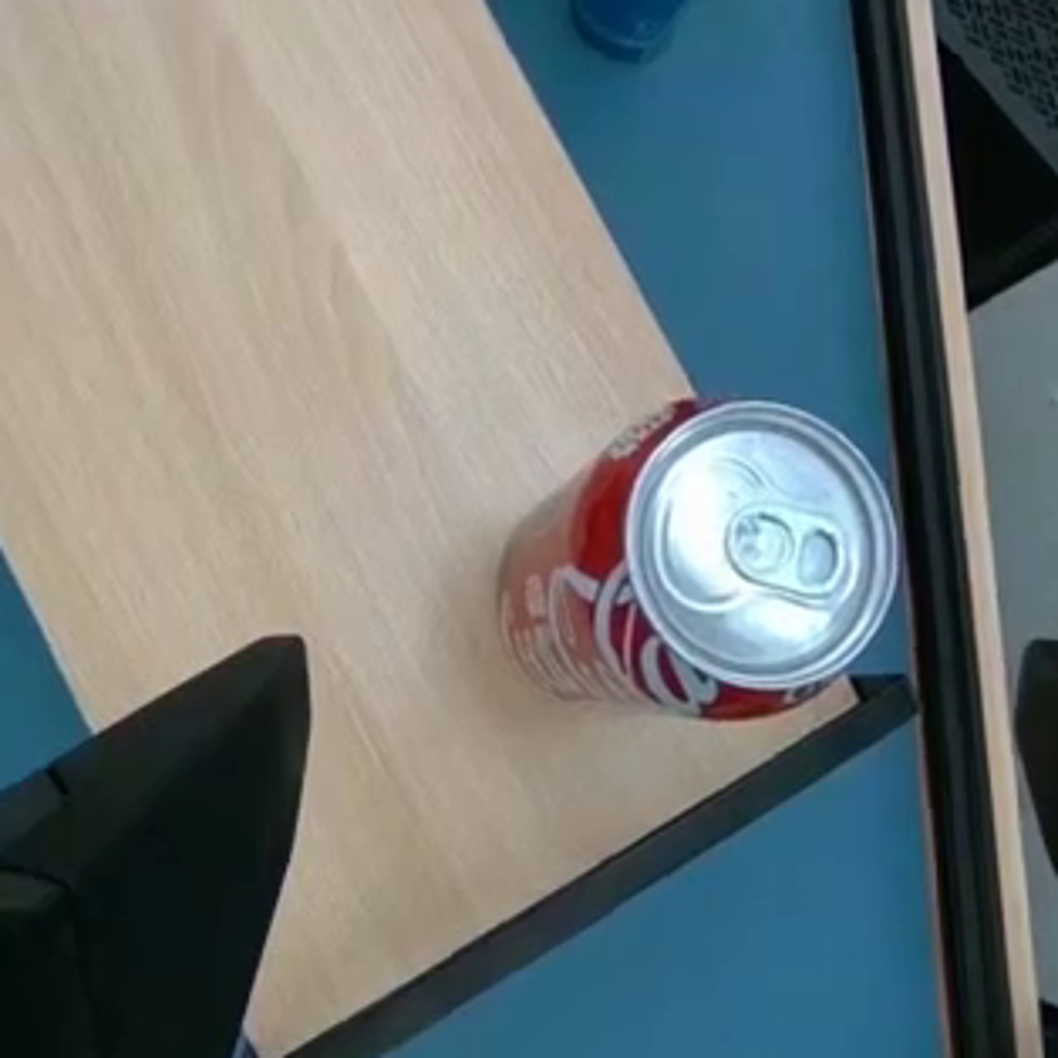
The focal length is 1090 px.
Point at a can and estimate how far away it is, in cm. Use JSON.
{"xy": [699, 571], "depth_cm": 19.9}
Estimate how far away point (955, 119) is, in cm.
90.6
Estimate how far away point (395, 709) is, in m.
0.304
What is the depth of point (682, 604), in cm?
19.8
